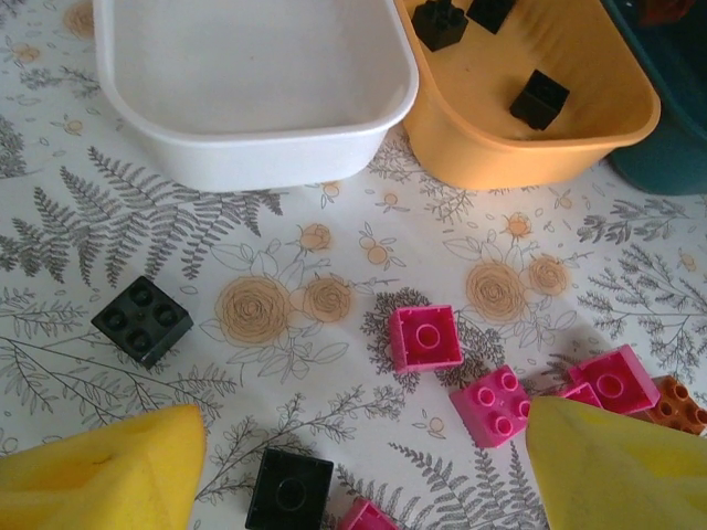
Given the location of the orange tray @ [467, 140], what camera-frame translation (left/right, up/down, forward/back) would bring the small black plastic block @ [144, 320] to it?
Right by 16.3 cm, up by 9.6 cm and forward by 3.6 cm.
Looking at the picture, would you say the small black plastic block @ [144, 320] is left or right of the pink lego @ [492, 405]?
Left.
Does the pink lego @ [492, 405] have a width below 7.8 cm?
Yes.
Does the small black plastic block @ [144, 320] measure less than 2 cm in width?
No.
Picture-wise, is the pink lego @ [492, 405] up or down from the orange tray @ [467, 140]?
Down.
